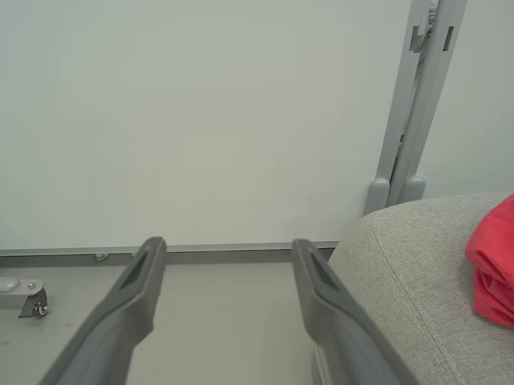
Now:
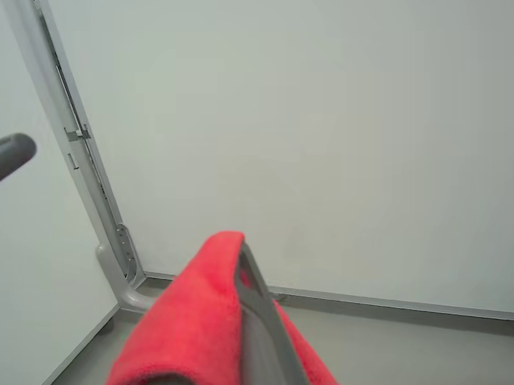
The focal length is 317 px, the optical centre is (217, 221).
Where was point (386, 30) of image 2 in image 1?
out of view
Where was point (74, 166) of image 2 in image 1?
out of view
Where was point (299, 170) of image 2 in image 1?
[130, 126]
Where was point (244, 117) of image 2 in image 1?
[63, 68]
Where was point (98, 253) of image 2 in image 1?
out of view
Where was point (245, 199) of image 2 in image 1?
[81, 159]
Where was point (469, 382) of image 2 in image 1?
[291, 302]
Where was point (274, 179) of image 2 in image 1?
[107, 136]
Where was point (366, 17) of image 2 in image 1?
out of view
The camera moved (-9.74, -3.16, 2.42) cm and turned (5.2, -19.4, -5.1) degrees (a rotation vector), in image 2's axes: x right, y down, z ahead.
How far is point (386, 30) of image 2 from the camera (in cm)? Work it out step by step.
Same point in image 1: out of view, so can't triangulate
Depth by eye ≈ 45.0 cm
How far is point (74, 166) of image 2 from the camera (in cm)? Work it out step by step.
Same point in image 1: out of view, so can't triangulate
Depth by eye ≈ 67.4 cm
